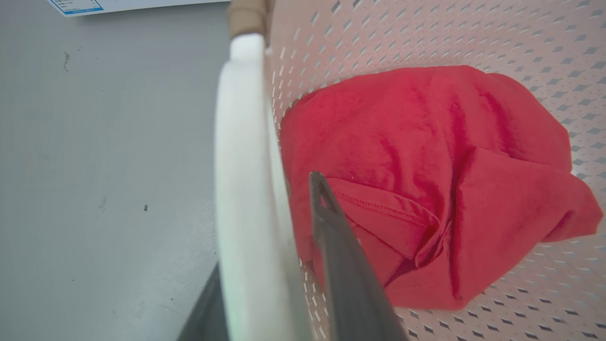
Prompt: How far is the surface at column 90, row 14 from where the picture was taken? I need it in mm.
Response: Somewhere near 433 mm.

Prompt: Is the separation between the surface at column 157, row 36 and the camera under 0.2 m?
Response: Nope.

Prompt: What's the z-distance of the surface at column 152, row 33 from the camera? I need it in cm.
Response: The surface at column 152, row 33 sits about 46.2 cm away.

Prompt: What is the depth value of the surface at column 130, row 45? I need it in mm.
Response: Approximately 452 mm.

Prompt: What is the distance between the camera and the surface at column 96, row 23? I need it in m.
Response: 0.451 m, roughly.

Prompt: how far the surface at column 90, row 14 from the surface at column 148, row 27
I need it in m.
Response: Approximately 0.108 m.

